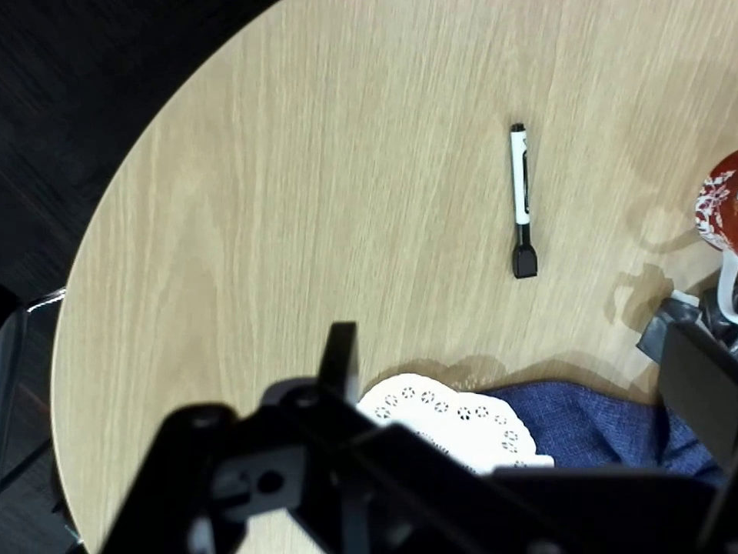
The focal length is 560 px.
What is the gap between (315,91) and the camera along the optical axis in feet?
1.29

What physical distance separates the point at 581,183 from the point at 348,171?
18.0 cm

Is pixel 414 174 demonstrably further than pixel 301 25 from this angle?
Yes

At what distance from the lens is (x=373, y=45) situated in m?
0.39

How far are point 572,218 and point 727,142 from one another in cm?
13.1

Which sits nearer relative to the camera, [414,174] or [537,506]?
[537,506]

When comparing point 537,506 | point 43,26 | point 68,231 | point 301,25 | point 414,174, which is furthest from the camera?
point 68,231

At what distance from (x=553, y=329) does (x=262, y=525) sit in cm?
32.8

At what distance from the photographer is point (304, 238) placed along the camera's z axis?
0.43m

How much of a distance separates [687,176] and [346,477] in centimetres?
43.7

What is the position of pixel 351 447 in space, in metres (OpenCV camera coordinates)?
(-0.003, 0.028, 0.093)

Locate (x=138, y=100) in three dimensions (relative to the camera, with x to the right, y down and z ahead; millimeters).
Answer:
(-423, -326, 1070)

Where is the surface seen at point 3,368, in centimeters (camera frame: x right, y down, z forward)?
(-43.8, 11.0, 70.6)

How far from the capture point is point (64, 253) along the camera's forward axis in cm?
117.5

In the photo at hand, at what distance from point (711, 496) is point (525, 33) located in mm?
367

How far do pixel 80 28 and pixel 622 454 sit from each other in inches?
42.49

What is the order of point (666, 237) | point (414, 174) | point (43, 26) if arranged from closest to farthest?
1. point (414, 174)
2. point (666, 237)
3. point (43, 26)

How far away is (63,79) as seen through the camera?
1.05m

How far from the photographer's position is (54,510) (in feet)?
4.27

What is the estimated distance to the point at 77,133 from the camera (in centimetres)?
108.7

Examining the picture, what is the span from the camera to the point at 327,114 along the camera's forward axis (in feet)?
1.31

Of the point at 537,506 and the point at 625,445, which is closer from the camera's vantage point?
the point at 537,506

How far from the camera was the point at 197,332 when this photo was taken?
461 mm
